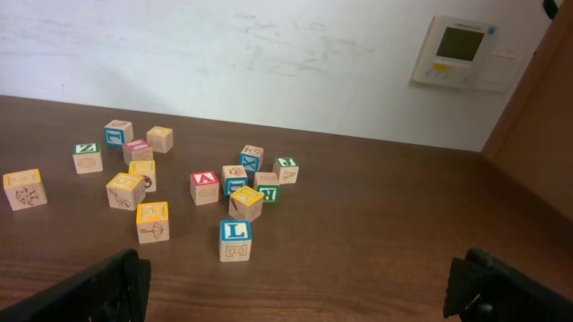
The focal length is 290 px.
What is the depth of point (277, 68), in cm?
58.7
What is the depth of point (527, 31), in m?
0.594
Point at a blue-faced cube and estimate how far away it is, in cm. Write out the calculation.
Pixel: (118, 130)
Edge pixels: (118, 120), (118, 146)
Size in the image = 146 - 120 = 26 px
Actual size ≈ 4.2 cm
Depth = focal length · actual size / size in the image = 290 · 4.2 / 26 = 46.8 cm
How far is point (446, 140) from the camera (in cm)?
70.1
